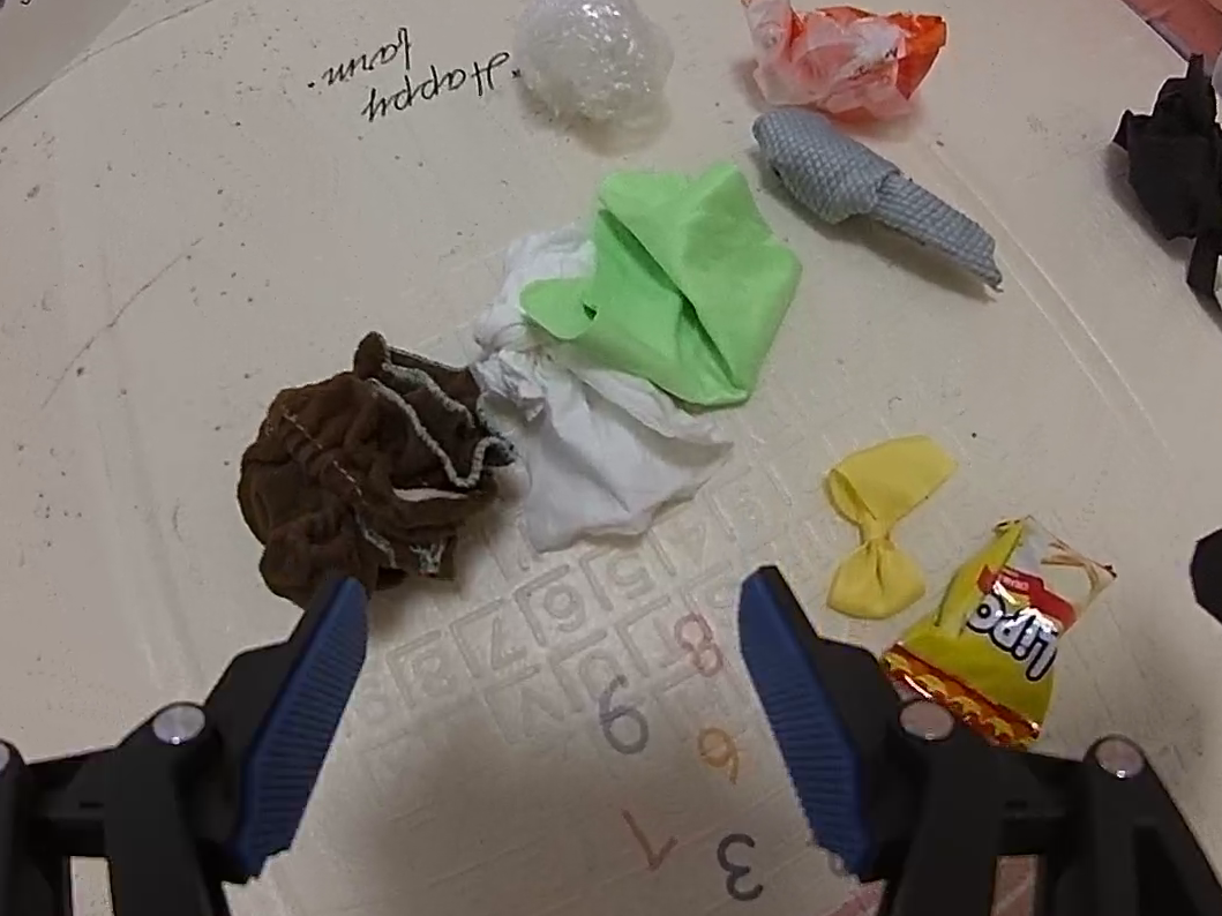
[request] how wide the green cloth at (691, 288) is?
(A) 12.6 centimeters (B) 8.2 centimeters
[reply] (B)
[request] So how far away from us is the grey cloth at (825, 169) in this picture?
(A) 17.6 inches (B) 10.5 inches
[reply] (B)
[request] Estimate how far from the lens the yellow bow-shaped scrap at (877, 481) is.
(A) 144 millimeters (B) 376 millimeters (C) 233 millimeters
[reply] (C)
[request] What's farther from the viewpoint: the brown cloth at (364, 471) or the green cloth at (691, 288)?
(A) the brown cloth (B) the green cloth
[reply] (B)
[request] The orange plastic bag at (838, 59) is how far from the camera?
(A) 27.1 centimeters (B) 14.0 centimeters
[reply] (A)
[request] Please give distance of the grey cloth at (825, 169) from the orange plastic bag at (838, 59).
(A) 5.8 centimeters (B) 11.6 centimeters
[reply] (A)
